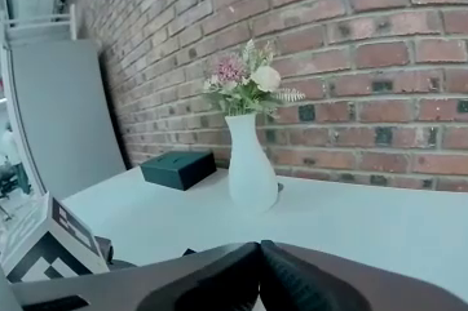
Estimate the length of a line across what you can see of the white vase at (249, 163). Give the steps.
Real size ≈ 7.9 cm
Edge pixels: (231, 164), (269, 162)
Size in the image = sqrt((269 - 231)^2 + (164 - 162)^2) = 38 px
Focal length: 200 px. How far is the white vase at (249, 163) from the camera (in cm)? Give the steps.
Distance = focal length * real size / size in the image = 200 * 7.9 / 38 = 41.6 cm
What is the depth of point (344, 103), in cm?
43.0
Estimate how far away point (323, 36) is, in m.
0.40
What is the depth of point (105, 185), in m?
0.70
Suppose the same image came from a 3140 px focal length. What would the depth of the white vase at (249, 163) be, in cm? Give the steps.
Distance = focal length * real size / size in the image = 3140 * 7.9 / 38 = 652.8 cm
